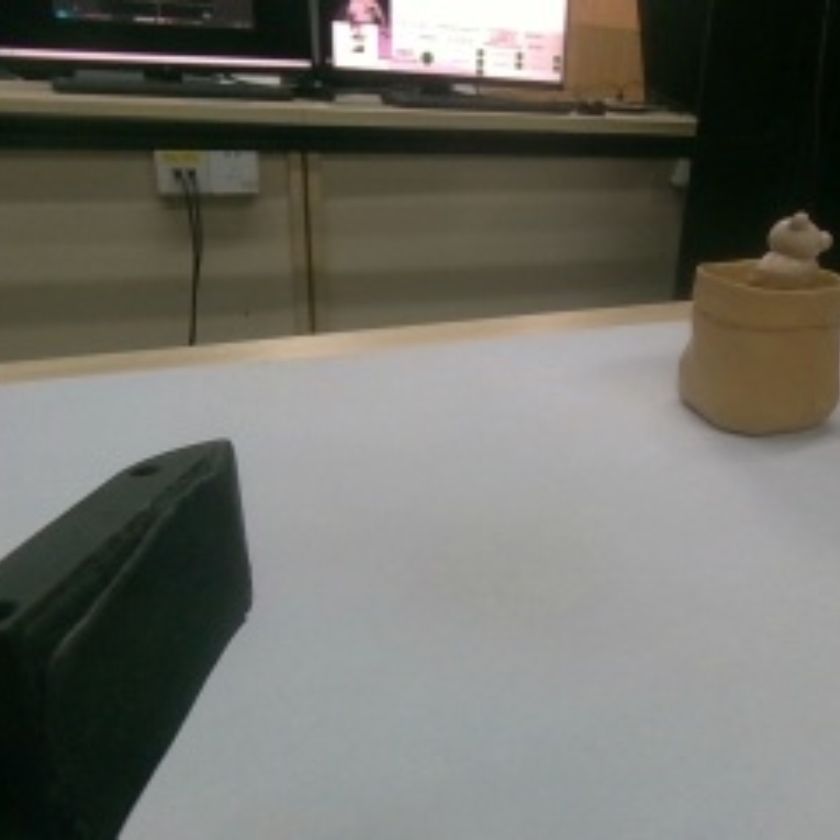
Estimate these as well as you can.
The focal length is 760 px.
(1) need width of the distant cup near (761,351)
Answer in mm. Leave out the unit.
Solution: 74
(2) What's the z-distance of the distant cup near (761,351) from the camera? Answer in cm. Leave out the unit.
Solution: 37.0
